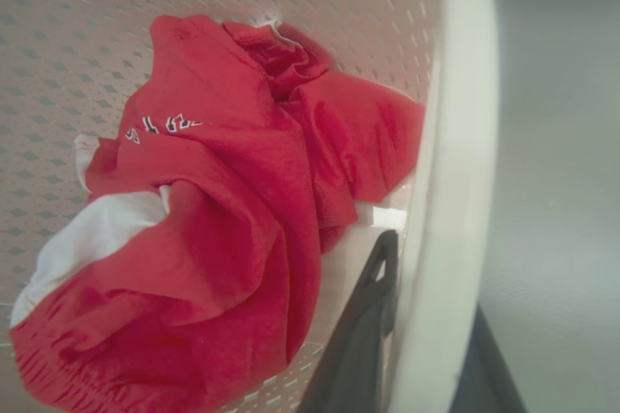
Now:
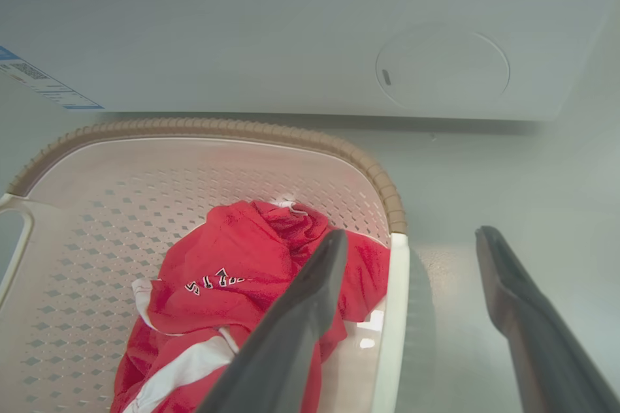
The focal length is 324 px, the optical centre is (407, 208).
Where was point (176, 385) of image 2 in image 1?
[85, 260]
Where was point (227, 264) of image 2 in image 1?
[183, 106]
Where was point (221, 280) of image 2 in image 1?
[169, 122]
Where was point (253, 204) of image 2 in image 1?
[223, 25]
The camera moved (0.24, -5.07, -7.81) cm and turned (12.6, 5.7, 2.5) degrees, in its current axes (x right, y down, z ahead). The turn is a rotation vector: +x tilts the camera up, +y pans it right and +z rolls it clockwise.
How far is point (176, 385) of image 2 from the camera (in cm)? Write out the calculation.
Match in image 1: (85, 260)
Lens distortion: too large to triangulate
Depth ≈ 16.9 cm
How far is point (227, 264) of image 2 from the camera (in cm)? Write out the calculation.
Match in image 1: (183, 106)
Lens distortion: small
With the camera's turn undone = (183, 106) rotated by (-12.6, -5.7, -2.5) degrees = (140, 186)
Disparity in x = 140 - 227 = -87 px
Pixels from centre = 140 - 407 = -267 px
Depth = (focal length · move right - pixels from centre · move ahead) / disparity = (324 · 0.24 - (-267) · (-7.81)) / (-87) = (77.76 - 2085.27) / (-87) = -2007.51 / (-87) = 23.1 cm
